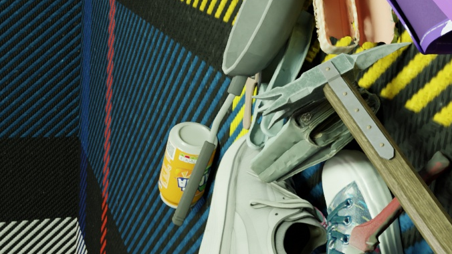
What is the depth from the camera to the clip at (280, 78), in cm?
68.1
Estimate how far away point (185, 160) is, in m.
0.989
